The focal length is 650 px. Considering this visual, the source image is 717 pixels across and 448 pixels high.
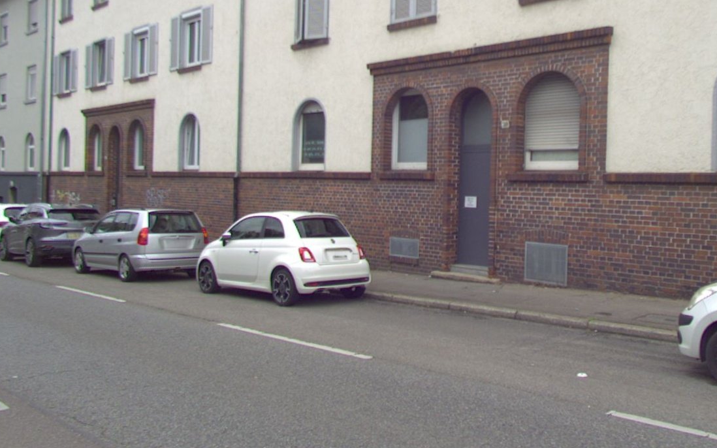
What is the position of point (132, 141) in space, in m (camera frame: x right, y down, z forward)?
(-7.89, -2.85, 24.08)

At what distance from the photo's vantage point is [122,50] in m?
24.5

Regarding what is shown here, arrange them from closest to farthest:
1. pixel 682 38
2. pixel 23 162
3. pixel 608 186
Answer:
pixel 682 38 < pixel 608 186 < pixel 23 162

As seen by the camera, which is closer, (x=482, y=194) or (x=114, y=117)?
(x=482, y=194)

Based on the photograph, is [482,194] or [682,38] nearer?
[682,38]

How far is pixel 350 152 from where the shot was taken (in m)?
15.2

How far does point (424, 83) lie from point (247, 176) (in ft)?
22.1

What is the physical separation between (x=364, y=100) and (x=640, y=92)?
6.60m

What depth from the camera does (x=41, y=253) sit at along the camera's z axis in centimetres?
1751

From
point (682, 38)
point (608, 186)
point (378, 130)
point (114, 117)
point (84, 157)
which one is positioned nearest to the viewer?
point (682, 38)

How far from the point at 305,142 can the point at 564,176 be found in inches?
317

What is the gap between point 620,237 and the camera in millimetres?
10135

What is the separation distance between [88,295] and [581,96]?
30.4ft

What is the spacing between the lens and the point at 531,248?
37.7 feet

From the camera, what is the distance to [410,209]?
1371 centimetres

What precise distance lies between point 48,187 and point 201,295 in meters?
20.6

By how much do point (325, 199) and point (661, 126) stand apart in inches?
329

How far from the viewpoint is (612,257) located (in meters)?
10.3

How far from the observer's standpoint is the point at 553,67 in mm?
10953

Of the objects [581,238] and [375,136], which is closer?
[581,238]

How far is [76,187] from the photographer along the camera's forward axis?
2757 cm

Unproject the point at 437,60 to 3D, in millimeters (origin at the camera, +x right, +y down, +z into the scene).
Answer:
(1601, -3206, 12916)

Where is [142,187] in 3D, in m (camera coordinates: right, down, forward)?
(-7.21, -1.24, 23.15)
